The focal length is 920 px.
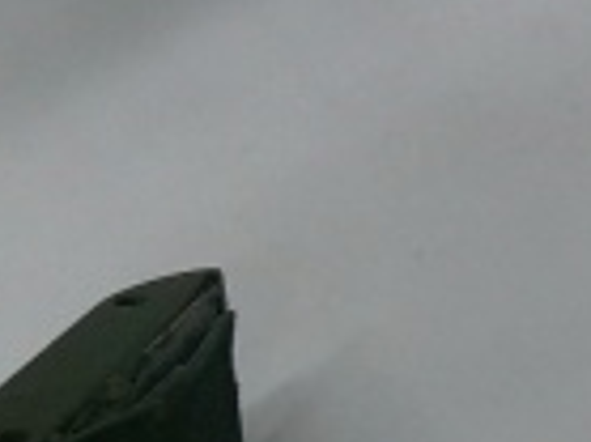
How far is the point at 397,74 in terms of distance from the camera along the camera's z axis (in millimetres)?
134

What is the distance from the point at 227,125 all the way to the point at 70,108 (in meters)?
0.023

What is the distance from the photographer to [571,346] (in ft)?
0.340

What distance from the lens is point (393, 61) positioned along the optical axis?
135 mm

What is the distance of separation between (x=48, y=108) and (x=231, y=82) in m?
0.026

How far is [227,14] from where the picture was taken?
0.147 metres

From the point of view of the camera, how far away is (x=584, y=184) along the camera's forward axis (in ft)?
0.379

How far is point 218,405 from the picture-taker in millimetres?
89

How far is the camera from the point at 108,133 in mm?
139

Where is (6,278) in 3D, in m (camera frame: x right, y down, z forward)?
(-0.035, 0.008, 0.129)

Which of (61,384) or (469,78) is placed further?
(469,78)

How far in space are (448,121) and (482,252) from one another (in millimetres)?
22

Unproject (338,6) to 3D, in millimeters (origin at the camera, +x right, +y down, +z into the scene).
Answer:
(7, -32, 143)

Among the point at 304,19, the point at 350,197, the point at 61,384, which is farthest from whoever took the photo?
the point at 304,19

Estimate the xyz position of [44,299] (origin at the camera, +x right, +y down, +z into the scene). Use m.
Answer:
(-0.030, 0.010, 0.126)

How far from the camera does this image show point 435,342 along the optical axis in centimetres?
10.8

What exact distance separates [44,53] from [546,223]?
8.0 cm

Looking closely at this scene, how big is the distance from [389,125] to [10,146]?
5.2 centimetres

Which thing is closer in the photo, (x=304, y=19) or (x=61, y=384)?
(x=61, y=384)

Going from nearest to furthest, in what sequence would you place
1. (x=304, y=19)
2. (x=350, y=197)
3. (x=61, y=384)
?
(x=61, y=384)
(x=350, y=197)
(x=304, y=19)

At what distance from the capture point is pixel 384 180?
0.124m

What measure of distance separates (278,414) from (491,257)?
3.2 cm
